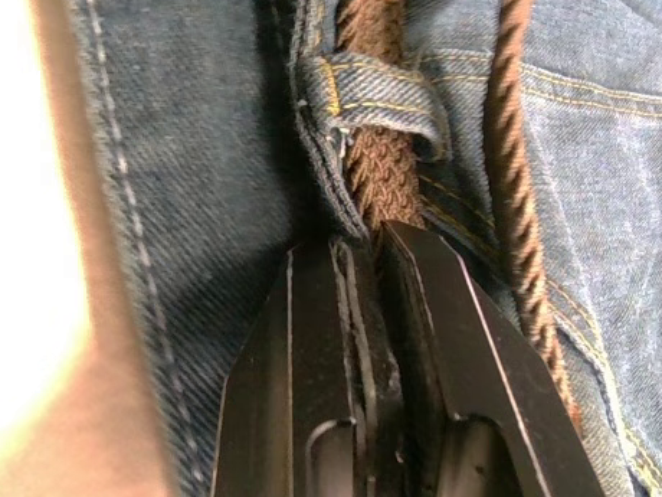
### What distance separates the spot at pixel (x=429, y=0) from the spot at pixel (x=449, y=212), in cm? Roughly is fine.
About 5cm apart.

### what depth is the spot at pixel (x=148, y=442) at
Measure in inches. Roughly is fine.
3in from the camera.

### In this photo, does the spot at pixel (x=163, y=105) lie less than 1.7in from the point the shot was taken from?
nope

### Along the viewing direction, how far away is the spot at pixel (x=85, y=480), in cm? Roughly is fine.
Roughly 8cm from the viewpoint.

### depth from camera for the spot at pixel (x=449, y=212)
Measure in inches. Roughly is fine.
It's 4in away.

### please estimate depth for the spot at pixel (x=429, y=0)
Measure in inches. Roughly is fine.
Estimated at 5in.

